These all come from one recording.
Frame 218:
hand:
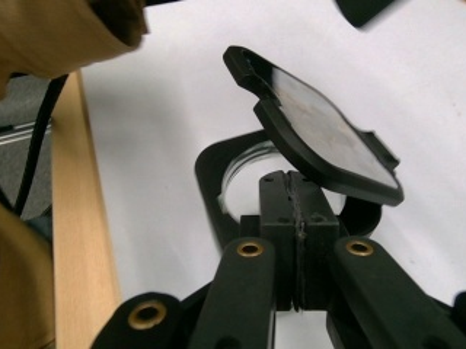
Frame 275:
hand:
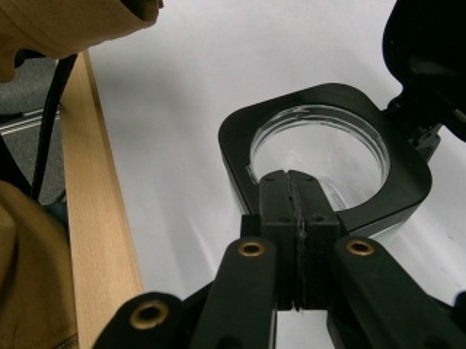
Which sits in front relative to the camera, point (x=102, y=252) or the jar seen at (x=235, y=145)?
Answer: Of point (x=102, y=252) and the jar seen at (x=235, y=145), the lower depth value goes to the jar seen at (x=235, y=145).
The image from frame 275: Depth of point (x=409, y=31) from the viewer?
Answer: The z-distance from the camera to point (x=409, y=31) is 12.0 centimetres.
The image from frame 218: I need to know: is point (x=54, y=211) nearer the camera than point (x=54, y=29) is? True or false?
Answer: false
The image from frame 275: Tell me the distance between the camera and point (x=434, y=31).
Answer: By my estimate, point (x=434, y=31) is 11.1 centimetres from the camera.
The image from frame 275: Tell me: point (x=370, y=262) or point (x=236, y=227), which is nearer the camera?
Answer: The nearer to the camera, of point (x=370, y=262) and point (x=236, y=227), is point (x=370, y=262).
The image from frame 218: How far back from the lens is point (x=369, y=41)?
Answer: From where the picture was taken, point (x=369, y=41) is about 36.4 centimetres away.
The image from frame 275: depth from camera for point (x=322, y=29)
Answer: The z-distance from the camera to point (x=322, y=29) is 31.9 centimetres.
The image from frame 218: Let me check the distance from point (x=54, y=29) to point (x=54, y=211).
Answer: The straight-line distance between point (x=54, y=29) and point (x=54, y=211) is 13.6 centimetres.
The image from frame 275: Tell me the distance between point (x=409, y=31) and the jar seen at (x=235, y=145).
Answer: In the real scene, point (x=409, y=31) and the jar seen at (x=235, y=145) are separated by 8.4 centimetres, point to point.
